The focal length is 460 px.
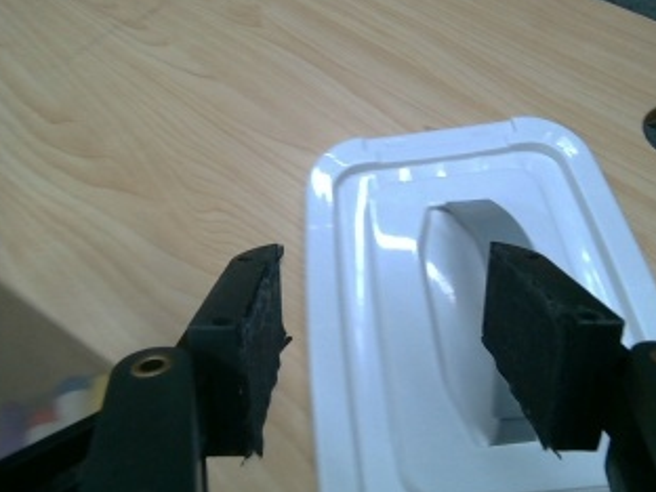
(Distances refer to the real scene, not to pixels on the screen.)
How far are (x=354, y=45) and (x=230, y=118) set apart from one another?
4.30 inches

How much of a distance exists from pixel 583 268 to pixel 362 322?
117 mm

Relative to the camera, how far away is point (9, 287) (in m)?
0.28

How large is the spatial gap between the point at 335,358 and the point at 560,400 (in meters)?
0.15

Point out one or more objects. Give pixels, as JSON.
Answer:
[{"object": "lid", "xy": [474, 310]}]

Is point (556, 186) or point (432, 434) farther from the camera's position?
point (556, 186)

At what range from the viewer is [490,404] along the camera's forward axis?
7.85 inches

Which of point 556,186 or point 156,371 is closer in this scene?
point 156,371

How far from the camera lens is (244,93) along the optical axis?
1.088 feet

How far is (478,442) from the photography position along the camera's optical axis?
0.635 feet

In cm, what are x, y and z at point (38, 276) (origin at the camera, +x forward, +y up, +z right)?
(28.0, -1.8, -17.3)

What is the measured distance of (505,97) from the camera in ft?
0.97

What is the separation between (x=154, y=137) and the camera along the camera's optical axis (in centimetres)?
32.2

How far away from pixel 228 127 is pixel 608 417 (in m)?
0.29

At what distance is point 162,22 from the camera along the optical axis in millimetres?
387

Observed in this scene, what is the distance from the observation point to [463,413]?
20.0 centimetres

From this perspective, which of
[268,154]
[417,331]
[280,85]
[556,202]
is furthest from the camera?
[280,85]

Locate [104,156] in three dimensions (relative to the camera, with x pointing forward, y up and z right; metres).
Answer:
(0.321, 0.062, -0.154)
